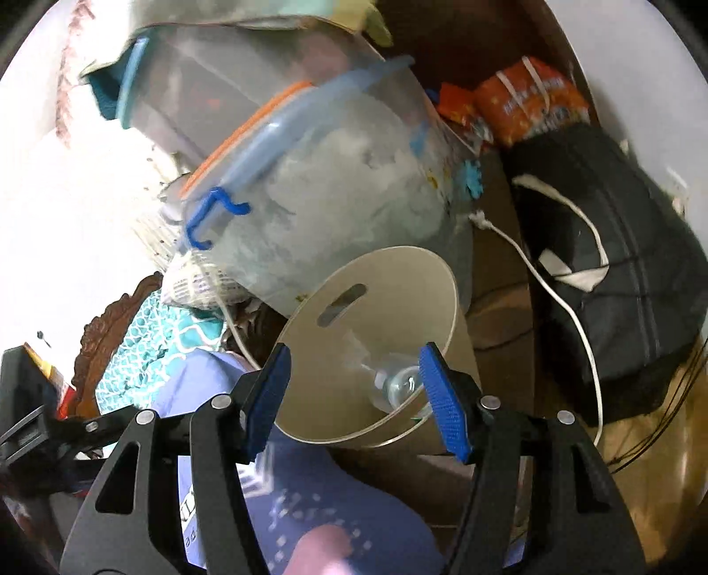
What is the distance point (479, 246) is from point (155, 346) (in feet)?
4.461

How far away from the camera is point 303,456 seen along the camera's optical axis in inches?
8.09

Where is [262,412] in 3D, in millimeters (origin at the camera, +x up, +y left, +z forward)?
(-42, 30, 79)

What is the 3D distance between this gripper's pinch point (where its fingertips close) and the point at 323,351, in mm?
212

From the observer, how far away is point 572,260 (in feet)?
1.058

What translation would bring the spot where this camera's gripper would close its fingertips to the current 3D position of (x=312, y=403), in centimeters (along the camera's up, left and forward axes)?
(-9.3, 4.5, 14.4)

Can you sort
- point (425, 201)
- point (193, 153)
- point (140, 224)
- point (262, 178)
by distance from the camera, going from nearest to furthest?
point (262, 178) → point (425, 201) → point (193, 153) → point (140, 224)

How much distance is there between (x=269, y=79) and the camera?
0.833 ft

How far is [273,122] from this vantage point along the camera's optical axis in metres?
0.224

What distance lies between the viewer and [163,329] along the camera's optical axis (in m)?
1.192

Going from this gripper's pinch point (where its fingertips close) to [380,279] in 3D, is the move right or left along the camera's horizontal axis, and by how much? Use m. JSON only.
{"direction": "right", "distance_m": 0.030}

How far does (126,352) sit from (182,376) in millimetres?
1710

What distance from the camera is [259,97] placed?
0.275 meters

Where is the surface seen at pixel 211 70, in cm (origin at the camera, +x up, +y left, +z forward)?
(28.3, 18.8, 24.1)

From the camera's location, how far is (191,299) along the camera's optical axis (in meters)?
0.551

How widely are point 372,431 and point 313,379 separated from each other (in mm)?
162

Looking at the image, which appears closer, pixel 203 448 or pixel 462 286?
pixel 203 448

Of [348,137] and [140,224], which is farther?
[140,224]

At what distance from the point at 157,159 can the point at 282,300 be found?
4.460ft

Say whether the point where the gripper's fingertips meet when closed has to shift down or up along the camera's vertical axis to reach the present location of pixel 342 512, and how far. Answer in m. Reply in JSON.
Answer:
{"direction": "down", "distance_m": 0.119}

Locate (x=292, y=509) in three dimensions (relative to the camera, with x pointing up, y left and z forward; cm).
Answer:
(-13.8, 3.8, 12.2)

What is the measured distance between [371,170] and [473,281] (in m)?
0.293

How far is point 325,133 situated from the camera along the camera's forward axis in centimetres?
23.4

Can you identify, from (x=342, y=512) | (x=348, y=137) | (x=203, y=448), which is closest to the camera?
(x=203, y=448)

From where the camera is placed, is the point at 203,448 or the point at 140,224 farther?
the point at 140,224

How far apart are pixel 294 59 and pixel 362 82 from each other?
113mm

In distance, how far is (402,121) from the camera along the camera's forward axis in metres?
0.314
